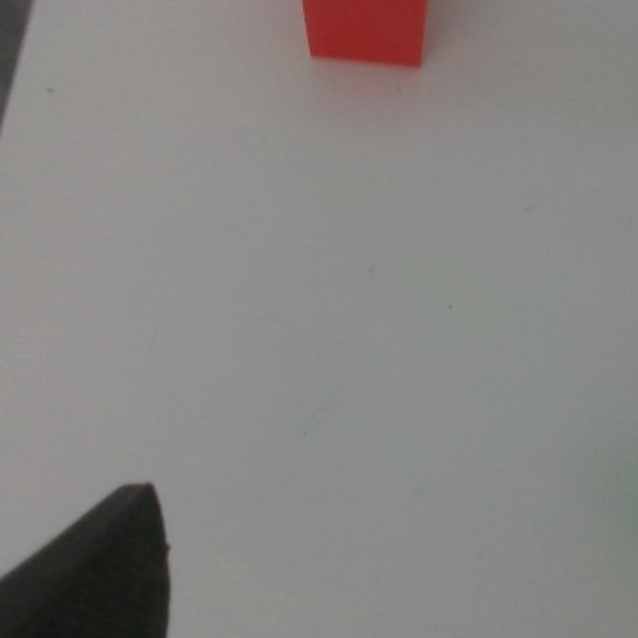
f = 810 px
Which way is the red cube from the hand, and how far along each of the hand's axes? 1.7 centimetres left / 5.9 centimetres up / 26.4 centimetres forward
